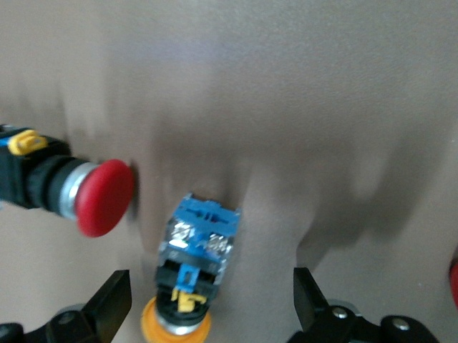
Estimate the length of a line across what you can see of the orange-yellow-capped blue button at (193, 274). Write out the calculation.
Physical size ~ 2.9 cm
Endpoints: (158, 264), (220, 282)
Size in the image = sqrt((220 - 158)**2 + (282 - 264)**2) = 65 px
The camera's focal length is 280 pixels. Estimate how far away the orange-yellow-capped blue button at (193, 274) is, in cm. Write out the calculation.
Distance = focal length * physical size / size in the image = 280 * 2.9 / 65 = 12.5 cm
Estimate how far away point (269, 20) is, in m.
0.112
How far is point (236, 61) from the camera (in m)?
0.119
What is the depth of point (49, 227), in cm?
17.1
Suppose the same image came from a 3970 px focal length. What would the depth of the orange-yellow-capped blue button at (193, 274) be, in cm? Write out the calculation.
Distance = focal length * physical size / size in the image = 3970 * 2.9 / 65 = 177.1 cm
